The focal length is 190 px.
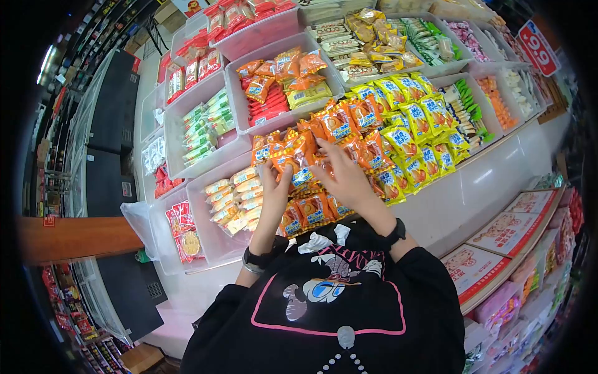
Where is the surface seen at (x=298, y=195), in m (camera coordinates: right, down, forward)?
(-0.017, 0.017, 0.500)

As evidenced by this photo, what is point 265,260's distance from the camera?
0.338 meters

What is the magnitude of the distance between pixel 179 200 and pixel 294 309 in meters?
0.736

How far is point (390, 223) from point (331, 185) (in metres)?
0.125

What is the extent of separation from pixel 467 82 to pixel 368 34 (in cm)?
47.2

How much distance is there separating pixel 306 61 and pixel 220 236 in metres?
0.667

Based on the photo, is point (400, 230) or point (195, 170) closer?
point (400, 230)

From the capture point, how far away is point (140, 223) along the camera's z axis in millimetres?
799

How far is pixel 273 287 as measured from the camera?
0.756ft

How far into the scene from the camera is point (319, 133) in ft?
1.416

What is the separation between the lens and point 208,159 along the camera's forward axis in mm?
583

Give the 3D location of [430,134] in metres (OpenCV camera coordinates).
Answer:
(0.321, -0.138, 0.402)

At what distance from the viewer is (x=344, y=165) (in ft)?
1.035

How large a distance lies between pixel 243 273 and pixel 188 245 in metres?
0.490

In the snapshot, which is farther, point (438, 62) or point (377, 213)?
point (438, 62)

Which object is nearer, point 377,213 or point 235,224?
point 377,213

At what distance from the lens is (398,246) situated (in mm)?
302

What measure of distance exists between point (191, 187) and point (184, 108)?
0.342m

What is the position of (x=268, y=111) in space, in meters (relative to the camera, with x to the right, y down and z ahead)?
(-0.114, -0.240, 0.555)

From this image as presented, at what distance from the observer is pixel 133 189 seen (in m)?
1.759

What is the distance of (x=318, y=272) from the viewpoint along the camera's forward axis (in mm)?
280
